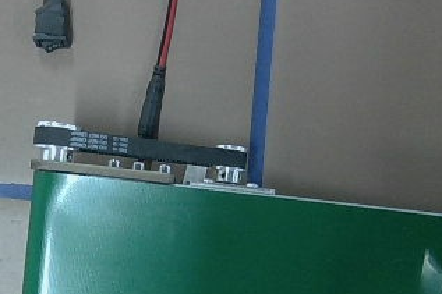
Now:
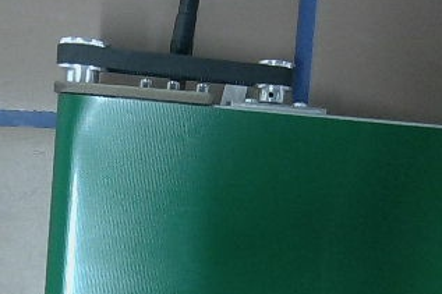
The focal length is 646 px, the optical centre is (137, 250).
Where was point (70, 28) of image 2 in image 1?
[47, 111]
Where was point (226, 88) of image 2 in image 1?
[188, 168]
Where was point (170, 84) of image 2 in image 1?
[136, 164]
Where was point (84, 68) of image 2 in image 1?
[58, 149]
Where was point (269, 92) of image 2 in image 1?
[225, 173]
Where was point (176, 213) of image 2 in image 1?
[140, 281]
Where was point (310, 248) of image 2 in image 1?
out of view
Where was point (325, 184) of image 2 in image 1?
[275, 257]
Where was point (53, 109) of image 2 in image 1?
[29, 183]
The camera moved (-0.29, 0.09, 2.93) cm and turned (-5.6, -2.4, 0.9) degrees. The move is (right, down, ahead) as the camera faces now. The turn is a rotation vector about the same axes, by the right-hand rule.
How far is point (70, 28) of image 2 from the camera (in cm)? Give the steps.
In image 1: (47, 111)
Lens distortion: small
Corrected for the turn = (47, 111) rotated by (5.6, 2.4, -0.9) degrees = (70, 45)
Parallax in y = 45 - 28 = 17 px
Pixels from centre = 45 - 250 = -205 px
Depth = (focal length × move down - pixels from centre × move ahead) / parallax = (646 × 0.09 - (-205) × 2.93) / 17 = (58.14 - (-600.65)) / 17 = 658.79 / 17 = 38.8 cm
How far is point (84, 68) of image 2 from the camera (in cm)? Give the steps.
In image 1: (58, 149)
Lens distortion: small
Corrected for the turn = (58, 149) rotated by (5.6, 2.4, -0.9) degrees = (82, 85)
Parallax in y = 85 - 68 = 17 px
Pixels from centre = 85 - 250 = -165 px
Depth = (focal length × move down - pixels from centre × move ahead) / parallax = (646 × 0.09 - (-165) × 2.93) / 17 = (58.14 - (-483.45)) / 17 = 541.59 / 17 = 31.9 cm
